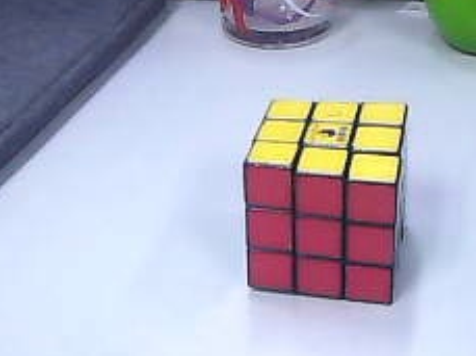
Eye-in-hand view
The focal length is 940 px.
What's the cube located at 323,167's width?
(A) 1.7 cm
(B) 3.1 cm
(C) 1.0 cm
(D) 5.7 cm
(D)
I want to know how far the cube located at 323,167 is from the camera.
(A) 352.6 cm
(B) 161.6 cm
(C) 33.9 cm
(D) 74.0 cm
(C)
